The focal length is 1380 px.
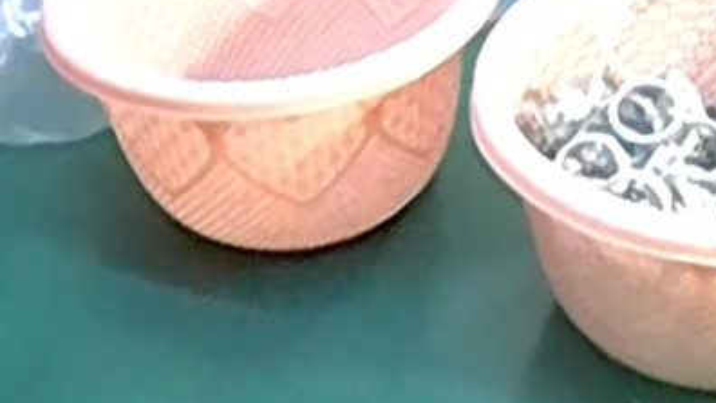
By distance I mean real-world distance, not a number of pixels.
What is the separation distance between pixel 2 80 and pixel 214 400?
6.78 inches

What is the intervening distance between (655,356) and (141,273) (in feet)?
0.614

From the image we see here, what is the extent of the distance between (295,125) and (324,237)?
2.60 inches

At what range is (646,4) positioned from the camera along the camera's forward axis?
45.8 centimetres

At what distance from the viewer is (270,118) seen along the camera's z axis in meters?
0.419

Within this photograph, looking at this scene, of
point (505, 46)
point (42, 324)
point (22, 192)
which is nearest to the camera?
point (505, 46)

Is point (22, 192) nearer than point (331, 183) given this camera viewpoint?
No

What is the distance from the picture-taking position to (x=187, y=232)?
0.495m

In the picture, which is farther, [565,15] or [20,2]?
[20,2]

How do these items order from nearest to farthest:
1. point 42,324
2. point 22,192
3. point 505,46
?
1. point 505,46
2. point 42,324
3. point 22,192

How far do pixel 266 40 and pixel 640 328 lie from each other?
0.733 ft

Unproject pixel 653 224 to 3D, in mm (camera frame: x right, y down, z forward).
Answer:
(77, 6, 355)

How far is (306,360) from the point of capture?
1.464 ft

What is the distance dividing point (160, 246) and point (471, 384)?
131 millimetres

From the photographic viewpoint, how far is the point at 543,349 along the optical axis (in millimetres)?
438

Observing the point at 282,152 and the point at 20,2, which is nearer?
the point at 282,152

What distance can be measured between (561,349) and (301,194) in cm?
9.8

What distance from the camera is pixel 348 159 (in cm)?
44.7

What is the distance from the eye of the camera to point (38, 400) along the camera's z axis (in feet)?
1.470

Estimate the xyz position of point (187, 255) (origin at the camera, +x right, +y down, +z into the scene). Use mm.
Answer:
(-60, 19, 492)

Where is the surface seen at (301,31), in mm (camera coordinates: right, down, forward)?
(-22, -67, 546)

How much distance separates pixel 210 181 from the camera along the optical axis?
17.84 inches

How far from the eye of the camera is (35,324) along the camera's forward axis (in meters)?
0.477
